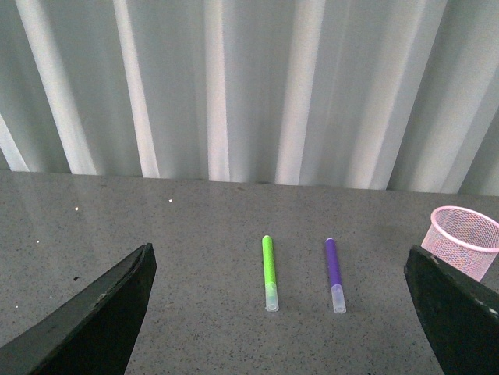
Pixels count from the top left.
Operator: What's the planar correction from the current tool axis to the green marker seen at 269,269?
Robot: You'd move 0.020 m right and 0.249 m down.
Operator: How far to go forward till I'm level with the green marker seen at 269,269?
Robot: The green marker seen at 269,269: 0.252 m.
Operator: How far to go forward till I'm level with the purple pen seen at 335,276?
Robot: The purple pen seen at 335,276: 0.240 m.
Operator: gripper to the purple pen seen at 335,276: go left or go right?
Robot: Confirmed: right.
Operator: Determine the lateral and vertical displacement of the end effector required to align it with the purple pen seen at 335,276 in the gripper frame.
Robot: You'd move 0.113 m right and 0.251 m down.
